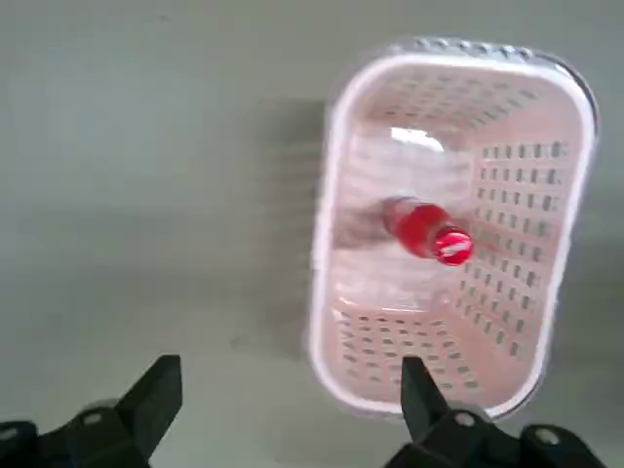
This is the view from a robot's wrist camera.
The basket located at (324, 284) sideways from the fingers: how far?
14 mm right
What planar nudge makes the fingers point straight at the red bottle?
96 mm right and 39 mm up
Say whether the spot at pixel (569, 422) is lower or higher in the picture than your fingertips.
lower
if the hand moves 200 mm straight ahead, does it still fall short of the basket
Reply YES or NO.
NO
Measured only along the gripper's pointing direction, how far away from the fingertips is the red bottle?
roughly 156 mm
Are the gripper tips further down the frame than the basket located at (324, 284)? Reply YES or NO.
YES
